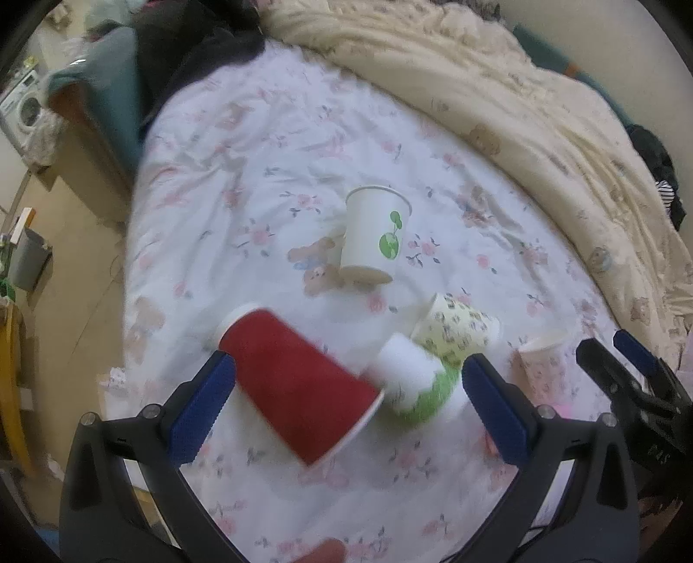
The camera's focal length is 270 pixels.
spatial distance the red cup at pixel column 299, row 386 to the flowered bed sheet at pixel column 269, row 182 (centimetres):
24.0
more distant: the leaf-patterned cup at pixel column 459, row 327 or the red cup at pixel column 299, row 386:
leaf-patterned cup
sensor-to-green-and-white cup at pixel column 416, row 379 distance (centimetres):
19.4
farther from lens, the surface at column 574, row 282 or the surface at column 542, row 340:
surface at column 574, row 282
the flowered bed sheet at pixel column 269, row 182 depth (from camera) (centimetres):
30.1
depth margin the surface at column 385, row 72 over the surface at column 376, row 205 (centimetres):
14.1
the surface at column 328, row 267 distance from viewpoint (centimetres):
28.0
